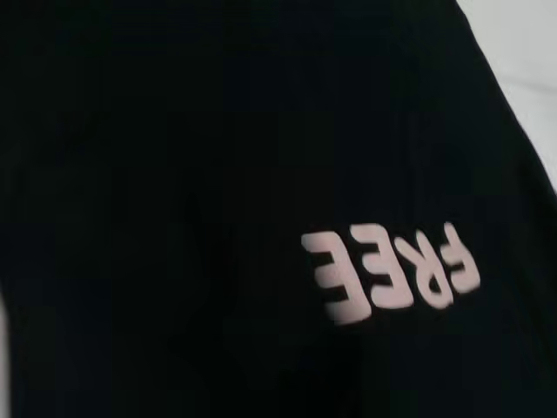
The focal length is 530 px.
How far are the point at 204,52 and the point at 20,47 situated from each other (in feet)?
0.340

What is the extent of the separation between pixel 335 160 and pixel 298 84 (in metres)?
0.058

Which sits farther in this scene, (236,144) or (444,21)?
(444,21)

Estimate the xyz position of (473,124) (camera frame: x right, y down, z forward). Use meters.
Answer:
(0.174, -0.076, 0.465)

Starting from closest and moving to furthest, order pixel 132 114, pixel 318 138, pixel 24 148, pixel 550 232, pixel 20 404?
1. pixel 20 404
2. pixel 24 148
3. pixel 132 114
4. pixel 318 138
5. pixel 550 232

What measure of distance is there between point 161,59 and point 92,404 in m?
0.182

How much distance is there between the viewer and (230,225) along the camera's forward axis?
26.8cm

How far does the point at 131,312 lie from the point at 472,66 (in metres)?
0.430

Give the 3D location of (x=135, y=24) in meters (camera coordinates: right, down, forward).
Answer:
(-0.075, -0.103, 0.293)

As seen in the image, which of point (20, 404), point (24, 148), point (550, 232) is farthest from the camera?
point (550, 232)

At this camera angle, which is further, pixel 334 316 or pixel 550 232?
pixel 550 232

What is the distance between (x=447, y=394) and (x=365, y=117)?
191 mm

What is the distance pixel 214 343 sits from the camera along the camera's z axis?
0.232 m

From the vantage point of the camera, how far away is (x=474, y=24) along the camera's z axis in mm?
576

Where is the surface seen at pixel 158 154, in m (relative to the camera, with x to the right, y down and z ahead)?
(-0.056, -0.028, 0.262)

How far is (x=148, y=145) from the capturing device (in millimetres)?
261

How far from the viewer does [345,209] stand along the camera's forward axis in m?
0.324

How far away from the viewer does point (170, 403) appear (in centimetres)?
20.7

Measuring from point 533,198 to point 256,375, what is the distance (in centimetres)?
33.0

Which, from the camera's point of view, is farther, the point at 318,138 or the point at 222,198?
the point at 318,138

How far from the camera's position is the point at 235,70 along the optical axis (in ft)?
1.061

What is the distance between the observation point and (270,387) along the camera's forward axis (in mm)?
238

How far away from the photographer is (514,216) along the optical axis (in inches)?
17.01
